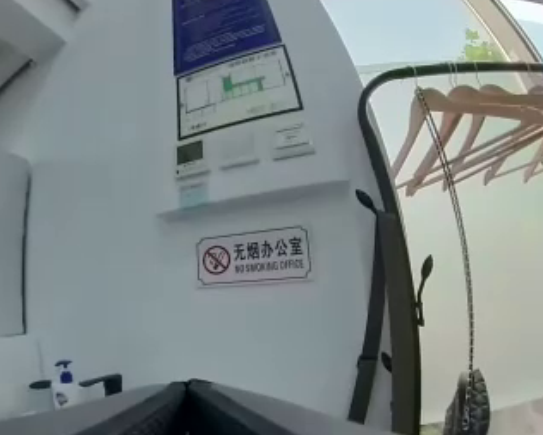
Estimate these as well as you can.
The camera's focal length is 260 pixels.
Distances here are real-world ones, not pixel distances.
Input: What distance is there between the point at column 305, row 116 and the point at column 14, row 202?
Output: 39.2 inches
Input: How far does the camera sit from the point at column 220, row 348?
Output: 20.4 inches
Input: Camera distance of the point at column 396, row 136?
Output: 21.2 inches
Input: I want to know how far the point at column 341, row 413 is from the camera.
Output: 17.9 inches
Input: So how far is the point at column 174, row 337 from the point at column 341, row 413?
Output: 15.9 inches
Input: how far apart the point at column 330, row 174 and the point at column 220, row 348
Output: 17.0 inches
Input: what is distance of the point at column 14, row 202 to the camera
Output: 25.3 inches
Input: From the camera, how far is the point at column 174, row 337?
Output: 21.0 inches
